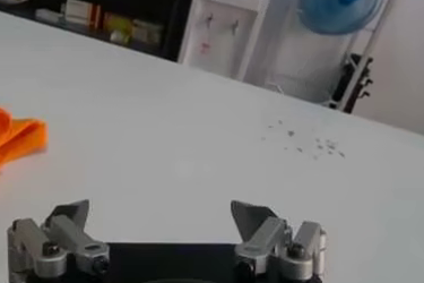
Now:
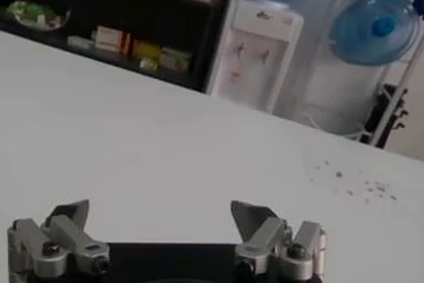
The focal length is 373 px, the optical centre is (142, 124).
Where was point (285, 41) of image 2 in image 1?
[254, 11]
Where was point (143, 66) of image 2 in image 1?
[113, 38]
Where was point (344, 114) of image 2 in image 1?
[312, 84]
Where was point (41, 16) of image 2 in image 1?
out of view
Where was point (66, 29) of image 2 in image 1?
[34, 2]
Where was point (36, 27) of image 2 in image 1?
[2, 0]
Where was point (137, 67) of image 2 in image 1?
[108, 39]
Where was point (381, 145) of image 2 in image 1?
[347, 113]
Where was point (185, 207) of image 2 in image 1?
[135, 166]
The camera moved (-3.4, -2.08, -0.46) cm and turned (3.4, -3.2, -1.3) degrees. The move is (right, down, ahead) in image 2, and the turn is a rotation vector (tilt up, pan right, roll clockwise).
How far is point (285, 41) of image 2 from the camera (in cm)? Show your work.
In image 1: (254, 11)
Lens distortion: small
With the camera's turn undone = (254, 11) rotated by (-3.4, 3.2, 1.3) degrees = (277, 36)
Shift in x = 277 - 285 = -8 px, too small to triangulate
Depth: about 149.2 cm
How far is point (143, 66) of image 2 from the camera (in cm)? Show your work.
In image 1: (113, 38)
Lens distortion: small
With the camera's turn undone = (113, 38) rotated by (-3.4, 3.2, 1.3) degrees = (136, 61)
Shift in x = 136 - 143 = -7 px, too small to triangulate
Depth: about 183.5 cm
